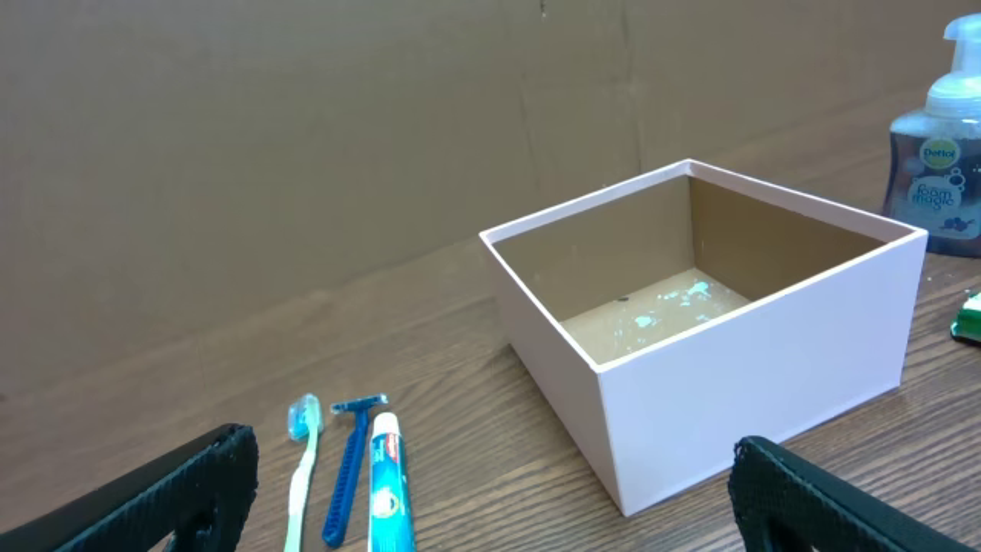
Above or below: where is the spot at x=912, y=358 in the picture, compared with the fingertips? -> above
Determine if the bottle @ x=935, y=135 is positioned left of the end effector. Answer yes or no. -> no
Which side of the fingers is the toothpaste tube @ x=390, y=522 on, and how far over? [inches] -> left: 2.2 inches
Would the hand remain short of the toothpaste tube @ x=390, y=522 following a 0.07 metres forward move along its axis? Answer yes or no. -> yes
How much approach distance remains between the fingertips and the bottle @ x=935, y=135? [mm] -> 295 millimetres
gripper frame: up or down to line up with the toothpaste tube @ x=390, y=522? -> down
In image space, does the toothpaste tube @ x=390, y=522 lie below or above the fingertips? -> below
